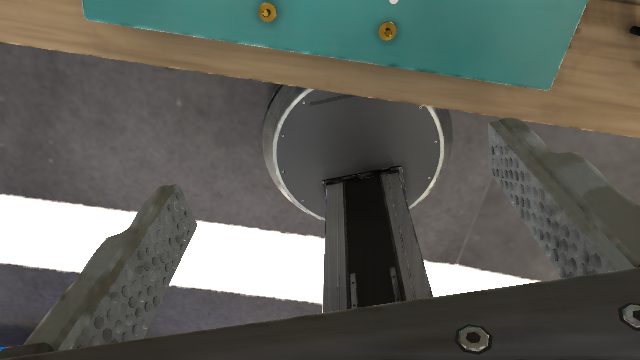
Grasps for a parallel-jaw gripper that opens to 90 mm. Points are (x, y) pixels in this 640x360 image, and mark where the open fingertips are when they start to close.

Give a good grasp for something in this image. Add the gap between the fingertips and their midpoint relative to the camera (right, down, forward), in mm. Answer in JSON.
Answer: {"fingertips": [[373, 40], [402, 21]], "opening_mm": 30, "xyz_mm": [62, -136, 382]}

